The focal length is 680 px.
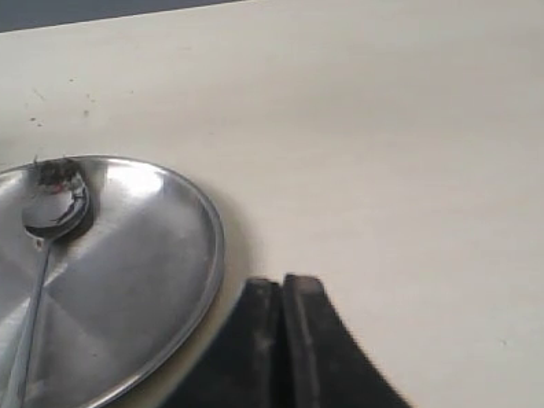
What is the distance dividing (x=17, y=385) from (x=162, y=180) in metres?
0.15

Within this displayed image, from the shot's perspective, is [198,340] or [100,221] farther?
[100,221]

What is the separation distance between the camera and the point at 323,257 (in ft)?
1.25

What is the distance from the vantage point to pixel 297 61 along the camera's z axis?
557 mm

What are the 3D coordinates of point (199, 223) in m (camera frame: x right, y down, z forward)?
(-0.041, 0.011, 0.389)

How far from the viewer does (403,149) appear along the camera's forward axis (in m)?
0.45

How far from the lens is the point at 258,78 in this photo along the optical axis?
0.54m

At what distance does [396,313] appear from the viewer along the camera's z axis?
34.7cm

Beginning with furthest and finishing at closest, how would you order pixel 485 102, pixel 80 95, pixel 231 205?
pixel 80 95, pixel 485 102, pixel 231 205

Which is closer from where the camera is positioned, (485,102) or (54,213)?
(54,213)

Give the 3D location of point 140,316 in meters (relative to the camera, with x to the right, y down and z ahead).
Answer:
(-0.067, 0.057, 0.353)

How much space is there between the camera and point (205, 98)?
0.52m

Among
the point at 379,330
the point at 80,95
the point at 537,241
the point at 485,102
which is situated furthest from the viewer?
the point at 80,95

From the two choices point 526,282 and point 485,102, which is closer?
point 526,282

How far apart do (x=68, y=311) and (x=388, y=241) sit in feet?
0.58

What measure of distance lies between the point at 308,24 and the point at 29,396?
410mm

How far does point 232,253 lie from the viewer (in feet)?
1.28

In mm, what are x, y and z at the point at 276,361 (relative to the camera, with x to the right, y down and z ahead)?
(1, 21, 91)

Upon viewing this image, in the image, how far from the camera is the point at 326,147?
461 millimetres

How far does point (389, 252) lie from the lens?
380 mm

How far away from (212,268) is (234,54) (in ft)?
0.89

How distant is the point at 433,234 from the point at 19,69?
0.39 metres

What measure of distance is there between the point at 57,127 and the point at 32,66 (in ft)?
0.36
